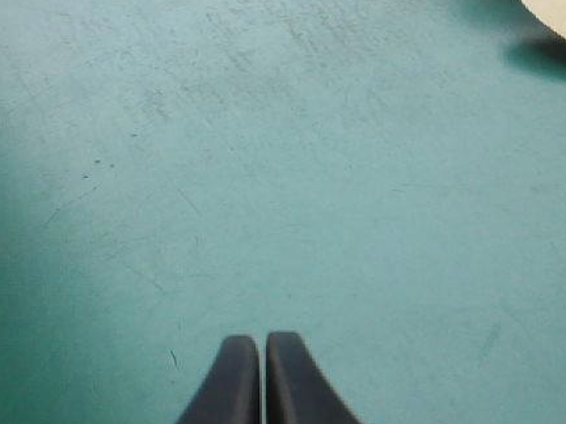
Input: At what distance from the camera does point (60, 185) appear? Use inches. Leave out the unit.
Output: 15.0
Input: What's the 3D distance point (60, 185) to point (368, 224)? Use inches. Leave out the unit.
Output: 7.2
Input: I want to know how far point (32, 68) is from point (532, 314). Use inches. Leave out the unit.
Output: 14.4
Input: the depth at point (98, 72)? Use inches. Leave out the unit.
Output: 17.9
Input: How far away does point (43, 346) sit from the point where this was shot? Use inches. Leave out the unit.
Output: 12.1
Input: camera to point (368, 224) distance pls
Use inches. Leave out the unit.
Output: 13.6
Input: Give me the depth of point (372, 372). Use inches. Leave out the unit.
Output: 11.4
